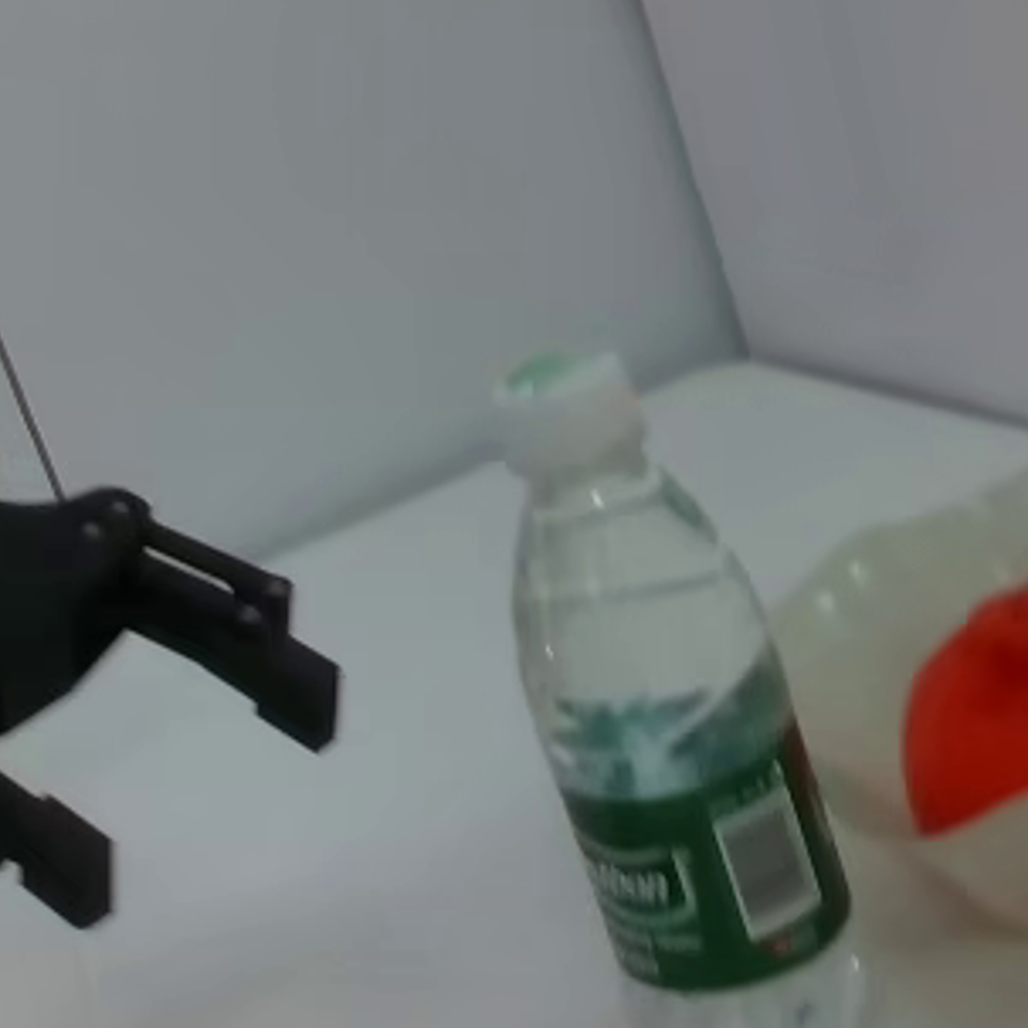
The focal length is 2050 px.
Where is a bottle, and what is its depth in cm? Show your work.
Pixel: (649, 666)
Edges: (546, 757), (781, 678)
Size in pixels = sqrt((781 - 546)^2 + (757 - 678)^2) = 248 px
True size ≈ 5.7 cm
Distance from the camera = focal length * true size / size in pixels = 2050 * 5.7 / 248 = 47.1 cm
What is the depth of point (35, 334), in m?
0.919
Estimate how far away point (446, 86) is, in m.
0.966
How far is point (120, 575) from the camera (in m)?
0.457
